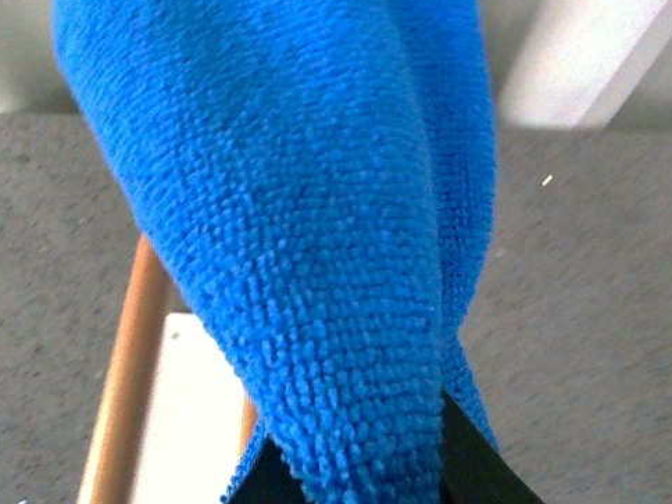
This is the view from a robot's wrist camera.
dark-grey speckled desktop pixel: (x=610, y=311)
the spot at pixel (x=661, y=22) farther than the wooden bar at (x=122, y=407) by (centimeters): 17.0
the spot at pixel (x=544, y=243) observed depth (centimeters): 35.9
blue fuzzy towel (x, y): (x=289, y=172)
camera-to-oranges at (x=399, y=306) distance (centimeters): oranges not found
